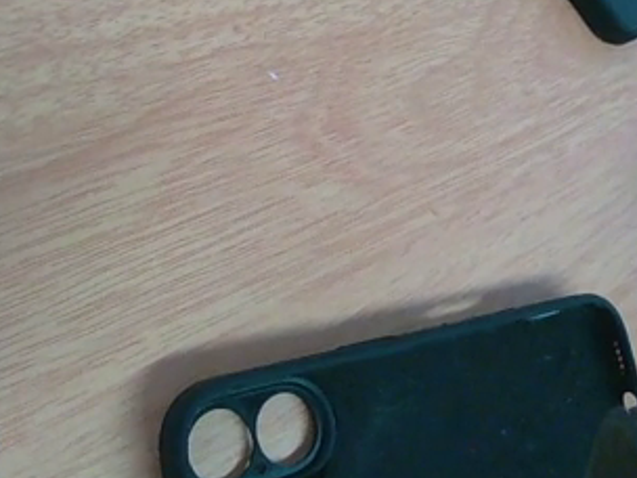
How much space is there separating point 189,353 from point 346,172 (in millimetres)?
70

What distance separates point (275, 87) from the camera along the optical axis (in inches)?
8.90

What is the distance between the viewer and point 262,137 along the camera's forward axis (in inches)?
8.68

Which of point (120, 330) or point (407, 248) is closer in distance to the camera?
point (120, 330)

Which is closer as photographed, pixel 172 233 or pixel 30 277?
pixel 30 277

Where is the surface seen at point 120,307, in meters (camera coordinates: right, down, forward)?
(-0.046, 0.015, 0.190)

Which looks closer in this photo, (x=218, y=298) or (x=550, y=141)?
(x=218, y=298)

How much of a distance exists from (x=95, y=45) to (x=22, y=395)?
0.085 meters

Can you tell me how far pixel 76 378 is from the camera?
0.181m

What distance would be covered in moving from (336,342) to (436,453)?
40 mm

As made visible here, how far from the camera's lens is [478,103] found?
268 millimetres

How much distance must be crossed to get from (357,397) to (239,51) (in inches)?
3.83

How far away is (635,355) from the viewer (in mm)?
283

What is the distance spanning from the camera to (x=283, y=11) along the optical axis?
233 mm

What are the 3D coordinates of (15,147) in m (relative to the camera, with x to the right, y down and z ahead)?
(-0.069, -0.021, 0.183)

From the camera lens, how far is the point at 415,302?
0.237m

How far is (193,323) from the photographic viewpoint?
19.9 cm

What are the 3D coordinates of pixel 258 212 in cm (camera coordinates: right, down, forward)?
(-1.6, -0.7, 21.5)

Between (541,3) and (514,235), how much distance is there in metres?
0.095

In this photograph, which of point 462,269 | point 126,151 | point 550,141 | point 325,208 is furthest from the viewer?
point 550,141

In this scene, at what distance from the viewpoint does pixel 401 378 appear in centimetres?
22.4

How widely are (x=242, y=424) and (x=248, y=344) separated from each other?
1.9 centimetres

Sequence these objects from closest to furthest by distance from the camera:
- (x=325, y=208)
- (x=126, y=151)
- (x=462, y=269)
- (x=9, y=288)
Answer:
1. (x=9, y=288)
2. (x=126, y=151)
3. (x=325, y=208)
4. (x=462, y=269)
